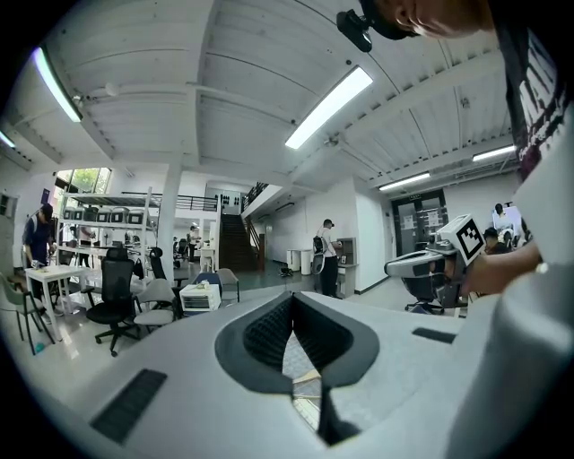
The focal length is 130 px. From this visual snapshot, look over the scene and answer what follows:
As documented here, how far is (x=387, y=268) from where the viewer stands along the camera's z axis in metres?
0.212

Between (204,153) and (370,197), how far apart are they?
13.299 ft

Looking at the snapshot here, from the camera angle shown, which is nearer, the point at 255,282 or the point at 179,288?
the point at 179,288

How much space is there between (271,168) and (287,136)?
1.005 meters

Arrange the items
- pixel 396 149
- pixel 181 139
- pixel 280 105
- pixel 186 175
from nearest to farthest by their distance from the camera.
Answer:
pixel 280 105
pixel 181 139
pixel 396 149
pixel 186 175

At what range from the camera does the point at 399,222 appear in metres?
4.007

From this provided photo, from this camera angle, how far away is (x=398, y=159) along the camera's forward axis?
218.2cm

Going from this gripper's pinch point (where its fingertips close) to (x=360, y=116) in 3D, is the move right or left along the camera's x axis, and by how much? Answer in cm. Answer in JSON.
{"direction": "right", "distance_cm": 96.3}

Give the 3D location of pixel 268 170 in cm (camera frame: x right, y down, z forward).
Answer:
(-45.0, -126.6, 288.4)

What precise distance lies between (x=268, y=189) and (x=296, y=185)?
1.115 m

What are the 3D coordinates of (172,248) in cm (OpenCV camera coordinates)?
(-202.7, 37.9, 192.7)

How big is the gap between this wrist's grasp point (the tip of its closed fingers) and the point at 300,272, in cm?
401.1

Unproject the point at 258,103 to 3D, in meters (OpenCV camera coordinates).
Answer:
(-0.359, -1.484, 1.267)

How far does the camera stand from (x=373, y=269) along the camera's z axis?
9.930ft

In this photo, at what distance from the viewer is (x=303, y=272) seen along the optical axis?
3742mm

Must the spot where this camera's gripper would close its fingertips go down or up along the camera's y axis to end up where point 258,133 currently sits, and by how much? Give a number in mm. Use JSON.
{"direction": "up", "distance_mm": 1479}

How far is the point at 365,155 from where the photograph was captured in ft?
7.394

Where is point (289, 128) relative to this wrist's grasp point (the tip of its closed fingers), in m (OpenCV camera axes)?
(0.000, -1.487, 1.602)

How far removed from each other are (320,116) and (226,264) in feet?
15.142

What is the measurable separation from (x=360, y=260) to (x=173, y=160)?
4.267m

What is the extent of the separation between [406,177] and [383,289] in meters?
2.631

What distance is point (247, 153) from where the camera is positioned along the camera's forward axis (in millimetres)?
2276

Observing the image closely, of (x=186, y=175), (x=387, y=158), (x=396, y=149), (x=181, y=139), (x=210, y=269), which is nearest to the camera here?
(x=181, y=139)

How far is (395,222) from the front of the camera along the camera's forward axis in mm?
4143

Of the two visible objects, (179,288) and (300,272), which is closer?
(179,288)

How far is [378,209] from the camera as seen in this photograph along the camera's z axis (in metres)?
3.535

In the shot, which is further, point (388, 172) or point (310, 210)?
point (310, 210)
